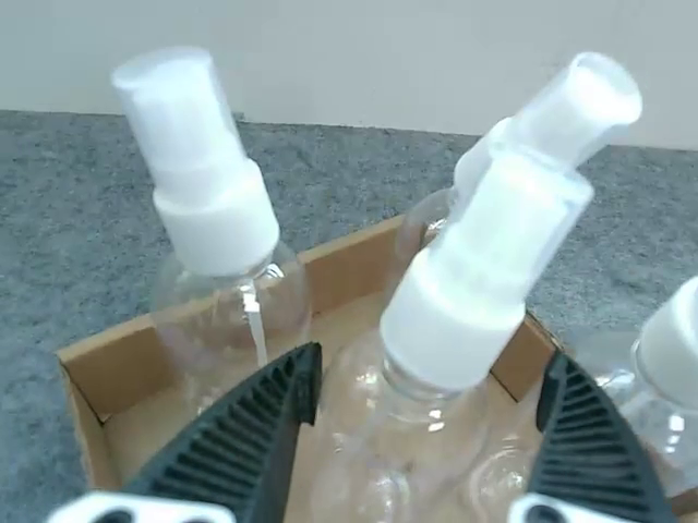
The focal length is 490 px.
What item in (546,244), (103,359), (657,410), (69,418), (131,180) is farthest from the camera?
(131,180)

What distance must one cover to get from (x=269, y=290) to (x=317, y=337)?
0.338 ft

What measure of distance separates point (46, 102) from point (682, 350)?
33.9 cm

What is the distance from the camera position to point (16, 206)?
24.8 centimetres

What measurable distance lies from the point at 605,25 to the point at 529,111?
0.757 feet

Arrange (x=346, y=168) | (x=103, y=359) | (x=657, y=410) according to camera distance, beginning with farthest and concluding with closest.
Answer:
1. (x=346, y=168)
2. (x=103, y=359)
3. (x=657, y=410)

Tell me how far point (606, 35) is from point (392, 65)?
0.13 m

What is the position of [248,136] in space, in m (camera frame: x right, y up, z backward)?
(-0.070, 0.077, -0.304)

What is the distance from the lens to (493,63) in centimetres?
29.8

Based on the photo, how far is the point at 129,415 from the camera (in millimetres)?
185

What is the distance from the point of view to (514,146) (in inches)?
4.35

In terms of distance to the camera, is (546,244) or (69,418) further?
(69,418)

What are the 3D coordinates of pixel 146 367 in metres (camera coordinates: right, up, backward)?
(-0.077, -0.038, -0.177)

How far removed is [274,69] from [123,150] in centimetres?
9.9

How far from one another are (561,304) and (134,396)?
0.20 metres

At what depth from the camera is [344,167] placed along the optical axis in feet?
0.97

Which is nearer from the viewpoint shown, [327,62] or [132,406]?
[132,406]

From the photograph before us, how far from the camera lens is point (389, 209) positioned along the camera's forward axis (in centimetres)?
27.5

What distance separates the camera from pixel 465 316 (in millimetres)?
85

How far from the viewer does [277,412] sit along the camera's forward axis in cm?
10.2

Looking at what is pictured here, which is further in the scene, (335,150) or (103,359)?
(335,150)

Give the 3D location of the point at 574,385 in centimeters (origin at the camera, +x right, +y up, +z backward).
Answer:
(4.4, -2.5, -10.1)

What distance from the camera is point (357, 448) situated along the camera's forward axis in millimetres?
113
